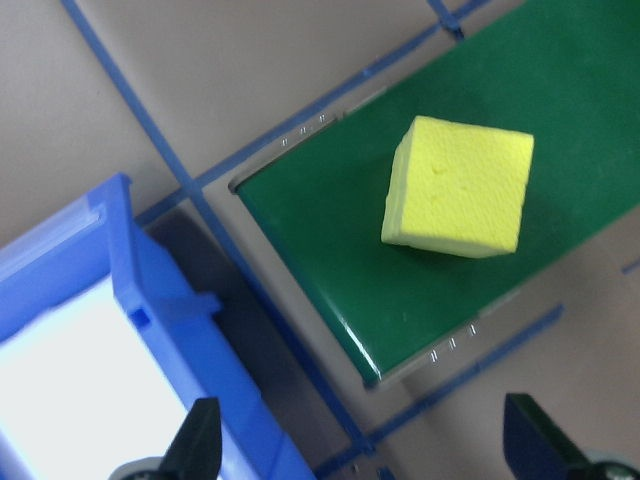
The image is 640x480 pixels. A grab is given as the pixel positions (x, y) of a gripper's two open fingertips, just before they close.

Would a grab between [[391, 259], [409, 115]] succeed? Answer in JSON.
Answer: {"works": true}

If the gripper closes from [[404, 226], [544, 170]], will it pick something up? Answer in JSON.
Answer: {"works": false, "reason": "finger_hits_object"}

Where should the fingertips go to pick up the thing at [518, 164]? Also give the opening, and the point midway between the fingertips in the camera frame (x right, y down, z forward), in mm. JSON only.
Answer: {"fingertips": [[375, 182], [523, 209]], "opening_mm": 85, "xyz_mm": [72, -26, 264]}

